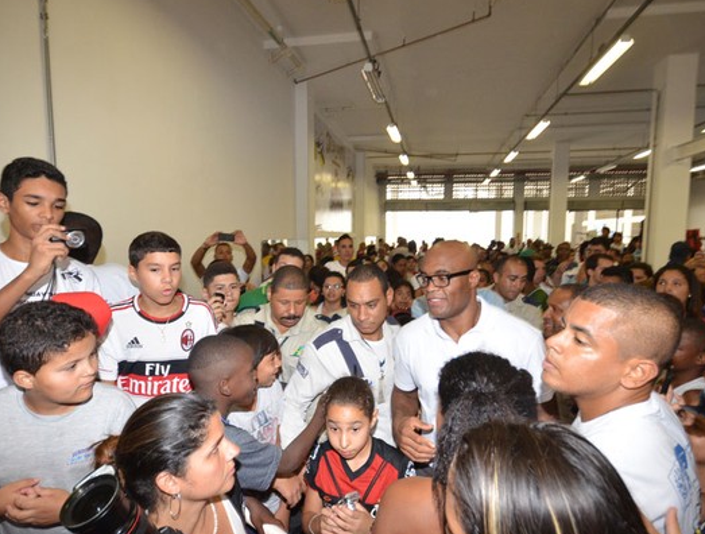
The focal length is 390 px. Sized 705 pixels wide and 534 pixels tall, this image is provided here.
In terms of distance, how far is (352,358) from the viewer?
2.18 m

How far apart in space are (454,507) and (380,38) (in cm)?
678

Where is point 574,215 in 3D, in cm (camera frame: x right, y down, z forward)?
(1101, -256, 1920)

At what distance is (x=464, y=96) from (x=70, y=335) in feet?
30.5

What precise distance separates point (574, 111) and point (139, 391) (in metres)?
11.1

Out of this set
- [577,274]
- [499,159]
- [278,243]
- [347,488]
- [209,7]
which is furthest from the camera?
[499,159]

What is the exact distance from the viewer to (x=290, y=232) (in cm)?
775

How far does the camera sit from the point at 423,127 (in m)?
11.5

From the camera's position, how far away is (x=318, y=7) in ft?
17.7

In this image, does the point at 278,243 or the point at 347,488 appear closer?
the point at 347,488

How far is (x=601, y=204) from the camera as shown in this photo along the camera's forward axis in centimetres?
1733

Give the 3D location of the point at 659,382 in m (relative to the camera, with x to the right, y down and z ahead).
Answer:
(1.83, 0.69, 2.30)

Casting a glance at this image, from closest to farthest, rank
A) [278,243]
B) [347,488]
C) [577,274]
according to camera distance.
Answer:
[347,488], [577,274], [278,243]

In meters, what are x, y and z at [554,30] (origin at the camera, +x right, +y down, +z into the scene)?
(3.09, -3.61, 5.94)

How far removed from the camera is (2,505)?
1.22 meters

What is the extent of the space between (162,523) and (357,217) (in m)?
13.8

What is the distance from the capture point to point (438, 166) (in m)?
17.5

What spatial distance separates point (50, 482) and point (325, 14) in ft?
19.8

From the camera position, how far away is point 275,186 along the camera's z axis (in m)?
6.97

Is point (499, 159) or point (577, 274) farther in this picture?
point (499, 159)

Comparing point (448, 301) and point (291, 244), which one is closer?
point (448, 301)

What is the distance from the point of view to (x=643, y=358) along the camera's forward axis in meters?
1.20

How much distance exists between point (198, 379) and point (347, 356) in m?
0.83
